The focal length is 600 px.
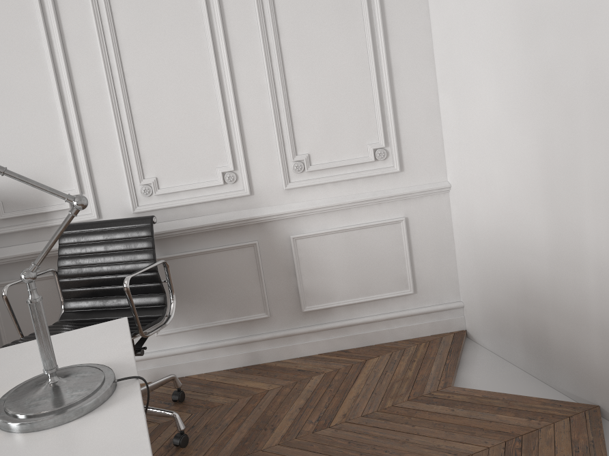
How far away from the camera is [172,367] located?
3.16 m

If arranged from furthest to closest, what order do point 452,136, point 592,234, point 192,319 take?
point 192,319
point 452,136
point 592,234

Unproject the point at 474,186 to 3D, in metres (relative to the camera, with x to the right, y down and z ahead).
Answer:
(0.80, -0.20, 2.84)

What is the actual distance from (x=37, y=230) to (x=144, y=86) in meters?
0.89

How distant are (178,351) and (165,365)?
0.11 meters

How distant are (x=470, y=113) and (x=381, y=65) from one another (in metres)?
0.50

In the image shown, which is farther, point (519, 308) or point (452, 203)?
point (452, 203)

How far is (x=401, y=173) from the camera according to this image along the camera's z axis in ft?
9.94

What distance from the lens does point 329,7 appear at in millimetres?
2824

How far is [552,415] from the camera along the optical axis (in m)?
2.38

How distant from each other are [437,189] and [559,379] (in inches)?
40.3

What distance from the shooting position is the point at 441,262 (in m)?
3.15

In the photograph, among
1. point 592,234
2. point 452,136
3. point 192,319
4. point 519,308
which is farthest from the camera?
point 192,319

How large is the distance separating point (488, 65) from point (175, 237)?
5.52 feet

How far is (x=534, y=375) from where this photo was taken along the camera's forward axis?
9.01ft

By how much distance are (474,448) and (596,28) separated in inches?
60.3

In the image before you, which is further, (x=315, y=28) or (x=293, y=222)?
(x=293, y=222)

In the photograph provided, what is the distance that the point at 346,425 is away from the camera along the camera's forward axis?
252 cm

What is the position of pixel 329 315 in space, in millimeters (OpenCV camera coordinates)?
(129, 452, 3174)

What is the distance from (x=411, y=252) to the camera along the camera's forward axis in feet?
10.3

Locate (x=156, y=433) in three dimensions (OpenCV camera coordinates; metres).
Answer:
(-0.64, 0.89, 2.68)

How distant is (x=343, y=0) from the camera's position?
9.25ft

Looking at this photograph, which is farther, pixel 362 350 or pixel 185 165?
pixel 362 350
